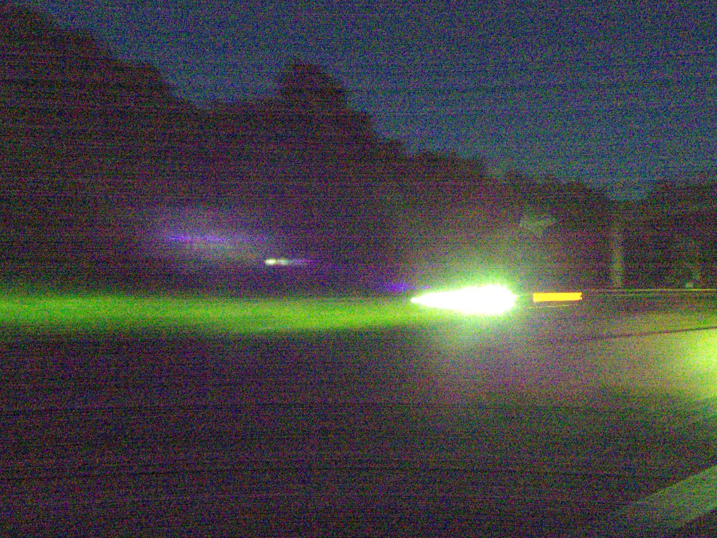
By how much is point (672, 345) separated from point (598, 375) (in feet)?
5.46

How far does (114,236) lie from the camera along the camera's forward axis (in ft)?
69.6

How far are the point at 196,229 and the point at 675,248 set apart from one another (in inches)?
2097

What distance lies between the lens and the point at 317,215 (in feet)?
101

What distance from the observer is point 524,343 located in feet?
14.3

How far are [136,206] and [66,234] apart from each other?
12.5 ft

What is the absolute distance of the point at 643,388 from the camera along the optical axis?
16.3 ft

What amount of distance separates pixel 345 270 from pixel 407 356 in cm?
2522

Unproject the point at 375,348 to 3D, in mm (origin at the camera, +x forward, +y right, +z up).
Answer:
(3653, 143, -628)

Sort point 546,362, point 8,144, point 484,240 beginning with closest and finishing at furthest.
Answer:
point 546,362, point 8,144, point 484,240

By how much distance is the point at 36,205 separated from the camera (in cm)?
2261

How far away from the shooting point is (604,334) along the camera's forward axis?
506 centimetres

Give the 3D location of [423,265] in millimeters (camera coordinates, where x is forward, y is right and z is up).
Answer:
(28004, 4111, 203)

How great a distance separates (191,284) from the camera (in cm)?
2408

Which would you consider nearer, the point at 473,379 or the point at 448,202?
the point at 473,379

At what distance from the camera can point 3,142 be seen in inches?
713

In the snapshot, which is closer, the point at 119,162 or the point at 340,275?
the point at 119,162

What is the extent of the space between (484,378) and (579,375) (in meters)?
1.40

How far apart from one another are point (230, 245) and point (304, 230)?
15.1 ft

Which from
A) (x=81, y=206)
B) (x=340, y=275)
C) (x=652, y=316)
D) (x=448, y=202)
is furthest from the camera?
(x=448, y=202)

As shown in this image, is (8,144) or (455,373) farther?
(8,144)

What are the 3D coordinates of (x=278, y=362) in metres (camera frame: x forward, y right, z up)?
(3.23, -0.59, -0.66)

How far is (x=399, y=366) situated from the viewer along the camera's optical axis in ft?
11.0
